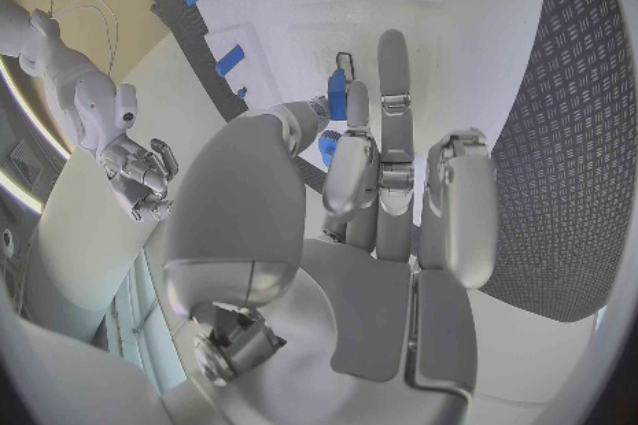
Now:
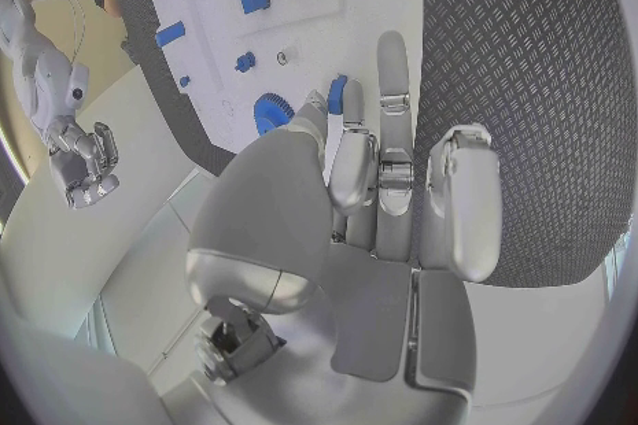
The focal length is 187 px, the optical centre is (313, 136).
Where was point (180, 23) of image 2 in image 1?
[238, 48]
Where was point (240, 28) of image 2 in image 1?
[314, 79]
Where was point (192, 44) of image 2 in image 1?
[252, 66]
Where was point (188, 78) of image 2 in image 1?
[246, 90]
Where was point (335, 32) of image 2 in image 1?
[413, 123]
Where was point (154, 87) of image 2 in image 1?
[196, 67]
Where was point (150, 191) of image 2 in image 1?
[189, 150]
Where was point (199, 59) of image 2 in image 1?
[260, 81]
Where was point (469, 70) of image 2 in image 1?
[511, 181]
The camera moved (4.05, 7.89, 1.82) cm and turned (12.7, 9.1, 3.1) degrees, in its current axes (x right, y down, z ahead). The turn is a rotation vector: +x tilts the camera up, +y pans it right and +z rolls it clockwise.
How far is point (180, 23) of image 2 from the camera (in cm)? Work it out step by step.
Same point in image 1: (238, 48)
Lens distortion: too large to triangulate
Estimated depth ≈ 18.3 cm
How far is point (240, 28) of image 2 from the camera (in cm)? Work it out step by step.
Same point in image 1: (314, 79)
Lens distortion: too large to triangulate
Estimated depth ≈ 15.9 cm
